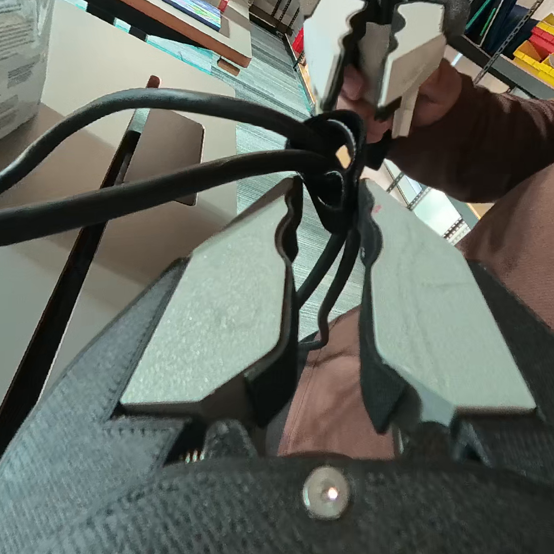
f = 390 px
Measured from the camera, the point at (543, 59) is 1424 millimetres away.
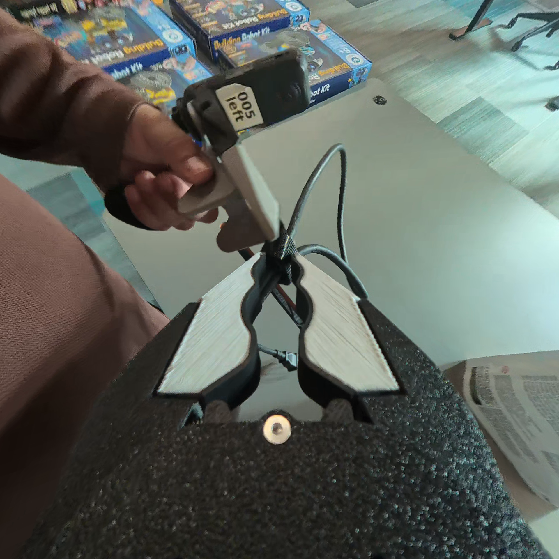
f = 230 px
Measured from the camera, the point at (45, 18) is 590 millimetres away.
